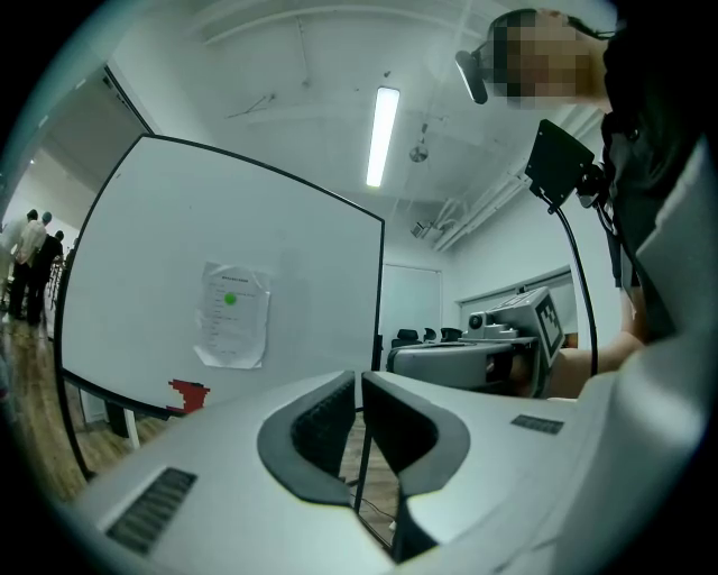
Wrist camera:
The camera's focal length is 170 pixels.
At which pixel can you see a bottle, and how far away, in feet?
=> no bottle in view
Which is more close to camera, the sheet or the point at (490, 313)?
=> the point at (490, 313)
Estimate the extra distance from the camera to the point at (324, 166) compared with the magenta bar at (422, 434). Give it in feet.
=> not in frame
